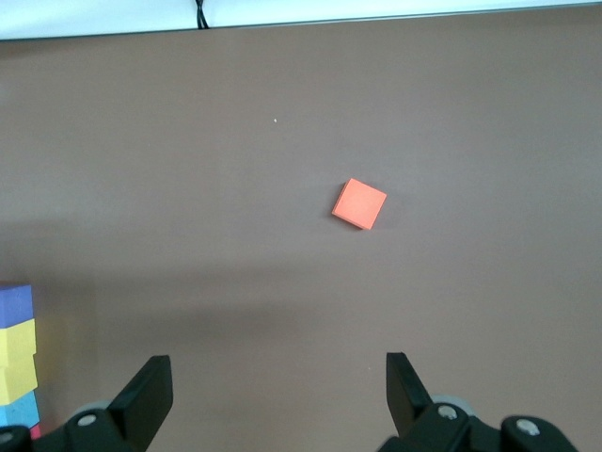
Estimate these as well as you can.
how much the gripper must go left-right, up-down and front-back for touching the small orange foam cube at <360, 201>, in mm?
Answer: right by 103 millimetres, then up by 52 millimetres, then forward by 406 millimetres
